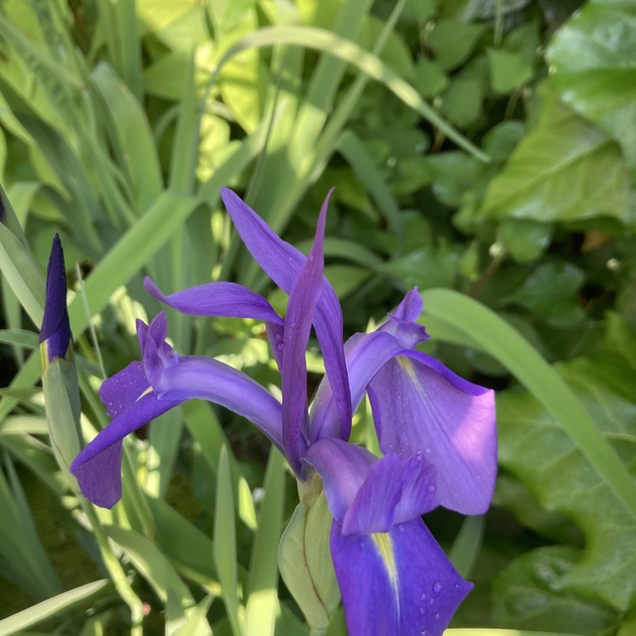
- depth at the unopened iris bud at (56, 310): 24.0 cm
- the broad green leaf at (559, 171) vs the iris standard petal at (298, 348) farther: the broad green leaf
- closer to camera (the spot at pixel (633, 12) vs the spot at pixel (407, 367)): the spot at pixel (407, 367)
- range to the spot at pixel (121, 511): 34.7 cm
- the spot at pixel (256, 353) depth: 43.5 cm
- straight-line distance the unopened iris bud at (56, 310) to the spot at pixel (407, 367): 9.7 cm
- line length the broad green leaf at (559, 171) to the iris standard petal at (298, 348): 26.3 cm
